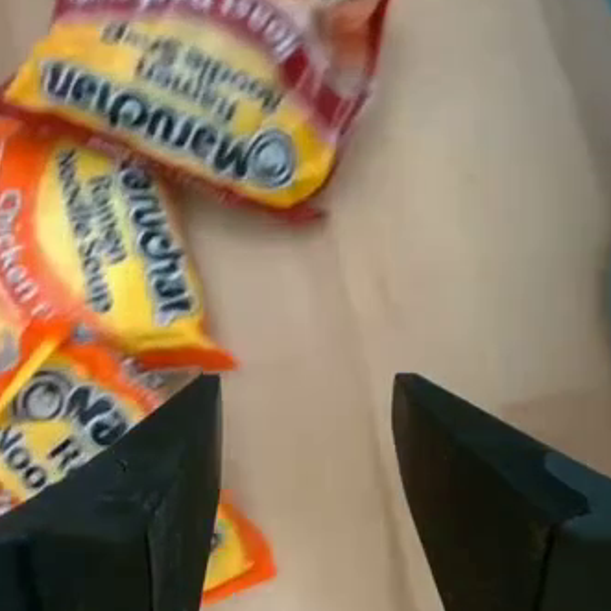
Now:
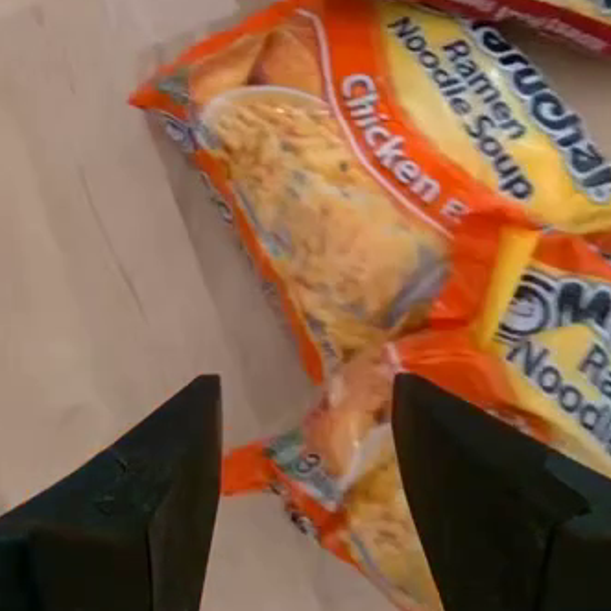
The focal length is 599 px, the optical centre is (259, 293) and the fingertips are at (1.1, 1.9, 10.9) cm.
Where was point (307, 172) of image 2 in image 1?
out of view
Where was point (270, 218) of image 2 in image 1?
out of view
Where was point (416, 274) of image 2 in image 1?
out of view
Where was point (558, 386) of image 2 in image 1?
[26, 465]
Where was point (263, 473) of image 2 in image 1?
out of view
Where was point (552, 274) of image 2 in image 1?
[79, 376]
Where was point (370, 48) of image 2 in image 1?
[31, 172]
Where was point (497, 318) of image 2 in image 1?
[1, 403]
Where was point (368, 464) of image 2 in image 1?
out of view
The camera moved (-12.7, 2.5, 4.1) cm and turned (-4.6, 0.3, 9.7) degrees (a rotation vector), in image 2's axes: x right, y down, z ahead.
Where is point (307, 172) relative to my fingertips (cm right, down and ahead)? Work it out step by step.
In image 1: out of view, so can't triangulate
Estimated depth ≈ 16.6 cm
Right of the camera = (x - centre x) × depth / focal length = (307 - 259) × 16.6 / 599 = 1.3 cm
Down from the camera = (y - centre y) × depth / focal length = (172 - 293) × 16.6 / 599 = -3.4 cm
Offset = (right, down, depth) - fingertips = (1.3, -3.4, 16.6) - (1.1, 1.9, 10.9) = (0.2, -5.3, 5.7) cm
Between the fingers? no
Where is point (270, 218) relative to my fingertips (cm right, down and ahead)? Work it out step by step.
In image 1: out of view, so can't triangulate
Estimated depth ≈ 16.9 cm
Right of the camera = (x - centre x) × depth / focal length = (270 - 259) × 16.9 / 599 = 0.3 cm
Down from the camera = (y - centre y) × depth / focal length = (218 - 293) × 16.9 / 599 = -2.1 cm
Offset = (right, down, depth) - fingertips = (0.3, -2.1, 16.9) - (1.1, 1.9, 10.9) = (-0.8, -4.0, 6.0) cm
Between the fingers? no
